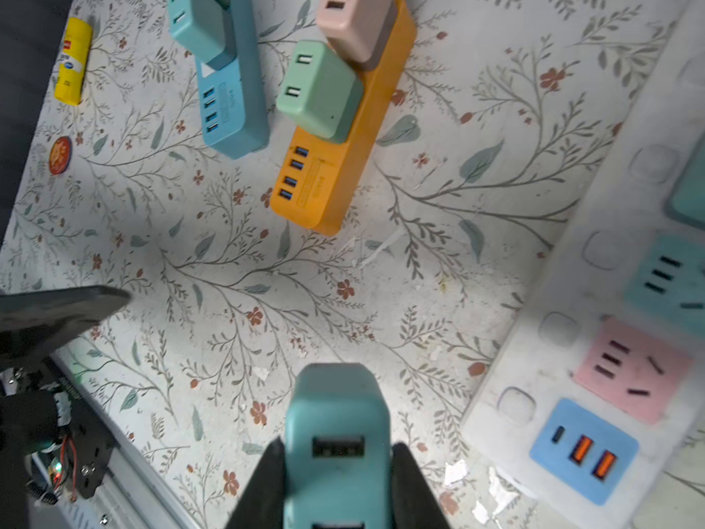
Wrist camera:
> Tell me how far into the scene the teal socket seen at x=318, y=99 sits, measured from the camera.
0.202 metres
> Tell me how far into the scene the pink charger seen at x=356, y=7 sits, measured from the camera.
0.190 metres
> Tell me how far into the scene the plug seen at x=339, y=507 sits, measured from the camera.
0.080 metres
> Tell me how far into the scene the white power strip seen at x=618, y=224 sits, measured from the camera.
0.165 metres
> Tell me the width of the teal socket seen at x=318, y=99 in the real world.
0.049 metres
